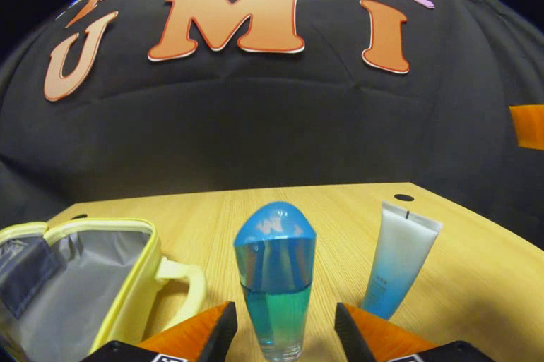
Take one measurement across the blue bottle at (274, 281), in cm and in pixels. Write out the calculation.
Physical span ≈ 3.5 cm
Opposite edges: (240, 279), (311, 285)
Span in the image = √((311 - 240)² + (285 - 279)²) = 71 px
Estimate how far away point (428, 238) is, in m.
0.126
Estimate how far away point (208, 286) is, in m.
0.250
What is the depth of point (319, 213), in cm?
45.6
